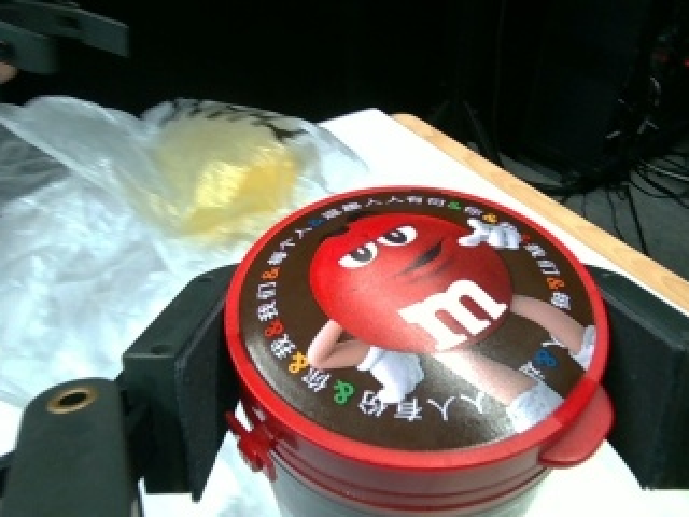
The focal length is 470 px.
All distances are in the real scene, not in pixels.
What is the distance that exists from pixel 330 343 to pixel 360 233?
0.075 ft

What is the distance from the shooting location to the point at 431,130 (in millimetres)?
595

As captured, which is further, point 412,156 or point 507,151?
point 507,151

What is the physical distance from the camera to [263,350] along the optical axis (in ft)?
0.202

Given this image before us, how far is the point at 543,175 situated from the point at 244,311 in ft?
5.637

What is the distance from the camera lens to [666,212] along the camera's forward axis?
1495 millimetres

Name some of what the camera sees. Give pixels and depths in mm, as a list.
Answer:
- tub (423,313): 62 mm

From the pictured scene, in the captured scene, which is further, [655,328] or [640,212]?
[640,212]

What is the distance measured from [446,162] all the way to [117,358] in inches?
14.96

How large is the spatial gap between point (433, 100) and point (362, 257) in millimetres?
1665

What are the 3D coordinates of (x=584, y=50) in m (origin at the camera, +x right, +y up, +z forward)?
(0.708, 0.613, 1.345)

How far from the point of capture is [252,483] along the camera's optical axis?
273 mm

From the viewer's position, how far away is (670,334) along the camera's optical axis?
60 mm

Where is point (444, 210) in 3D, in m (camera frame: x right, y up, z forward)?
(0.017, 0.008, 0.080)

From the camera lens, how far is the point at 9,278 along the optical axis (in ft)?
1.344

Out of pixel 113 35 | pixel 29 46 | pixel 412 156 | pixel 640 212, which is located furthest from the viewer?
pixel 640 212

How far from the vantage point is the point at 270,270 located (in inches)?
2.91

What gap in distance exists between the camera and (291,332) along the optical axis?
0.063 m
